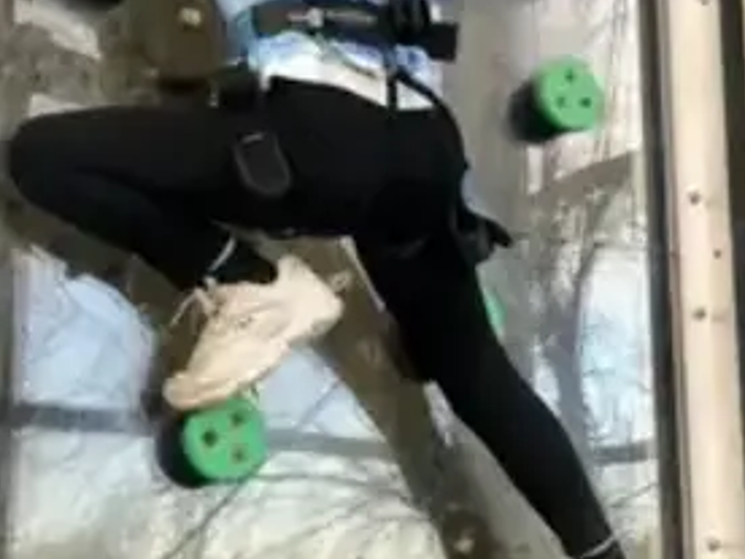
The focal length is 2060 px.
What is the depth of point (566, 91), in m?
1.503
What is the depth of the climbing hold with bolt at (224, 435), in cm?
128.5
